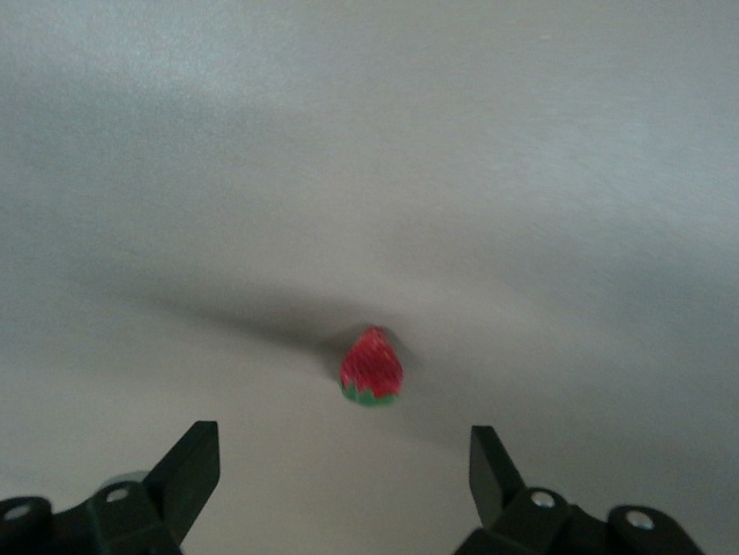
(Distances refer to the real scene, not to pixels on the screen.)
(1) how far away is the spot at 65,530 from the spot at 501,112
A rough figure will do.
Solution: 21 cm
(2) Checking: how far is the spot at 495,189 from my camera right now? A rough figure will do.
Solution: 21 cm
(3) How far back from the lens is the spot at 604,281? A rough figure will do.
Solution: 22 cm
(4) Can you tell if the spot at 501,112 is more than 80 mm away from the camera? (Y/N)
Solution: Y
